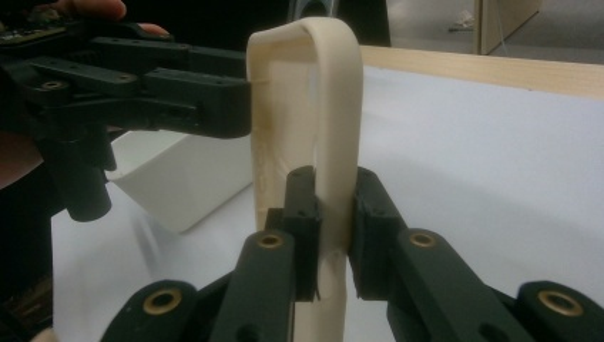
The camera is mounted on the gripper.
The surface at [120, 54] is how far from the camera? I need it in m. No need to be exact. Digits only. 0.15
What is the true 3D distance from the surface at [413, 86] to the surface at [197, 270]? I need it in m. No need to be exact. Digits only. 0.33
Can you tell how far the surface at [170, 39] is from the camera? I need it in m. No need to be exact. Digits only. 0.17
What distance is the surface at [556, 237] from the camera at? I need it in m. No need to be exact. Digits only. 0.20
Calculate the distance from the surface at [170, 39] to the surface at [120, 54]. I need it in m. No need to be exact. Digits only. 0.03
